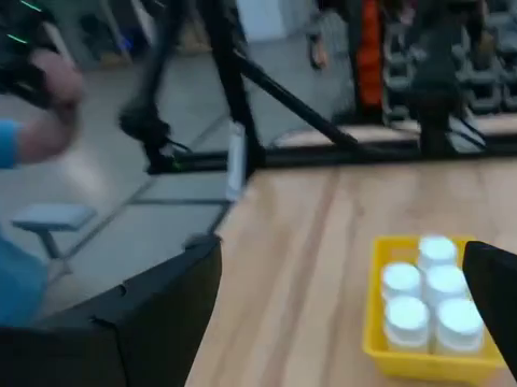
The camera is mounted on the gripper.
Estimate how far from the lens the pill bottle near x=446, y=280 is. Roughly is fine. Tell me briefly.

About 13 inches.

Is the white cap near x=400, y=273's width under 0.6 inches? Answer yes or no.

no

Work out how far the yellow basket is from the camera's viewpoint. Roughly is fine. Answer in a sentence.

The camera is 16 inches from the yellow basket.

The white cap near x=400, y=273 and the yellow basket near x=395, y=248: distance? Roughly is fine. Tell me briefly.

Approximately 3 inches.

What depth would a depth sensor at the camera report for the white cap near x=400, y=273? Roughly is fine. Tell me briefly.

Depth: 13 inches.

